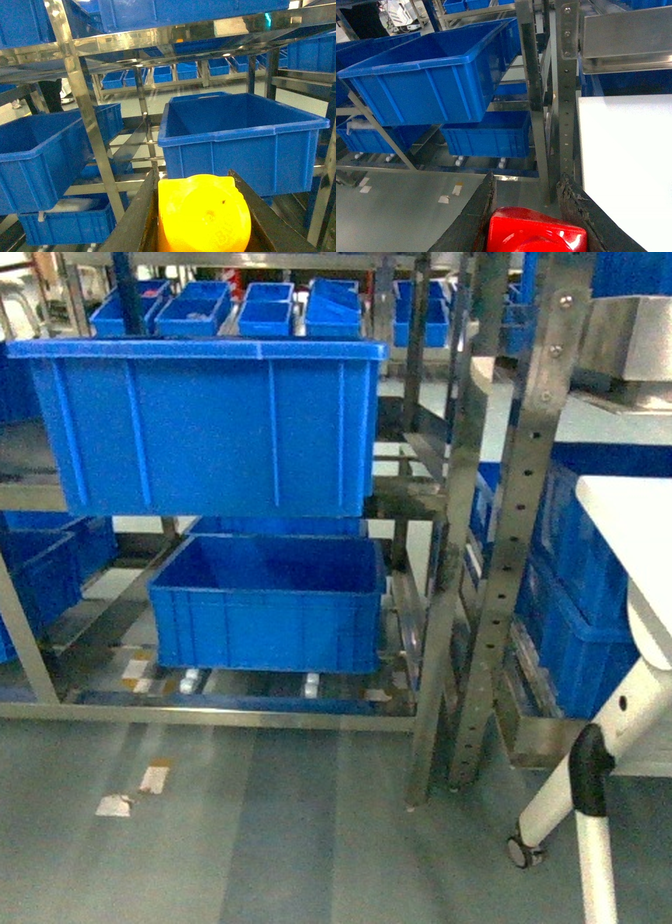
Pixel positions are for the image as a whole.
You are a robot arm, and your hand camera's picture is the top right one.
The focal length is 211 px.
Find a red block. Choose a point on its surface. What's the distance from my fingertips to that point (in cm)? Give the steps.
Where the fingertips would meet: pixel (526, 178), depth: about 10.1 cm
Red block: pixel (535, 231), depth: about 6.9 cm
Forward = object depth - fingertip depth = 6.9 - 10.1 = -3.2 cm
Right of the fingertips: about 0.0 cm
Down from the fingertips: about 1.0 cm
Distance = sqrt(forward^2 + right^2 + down^2) = sqrt((-3.2)^2 + 0.0^2 + 1.0^2) = 3.4 cm
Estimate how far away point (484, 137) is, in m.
0.979
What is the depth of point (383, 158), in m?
1.511
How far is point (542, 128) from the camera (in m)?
0.705
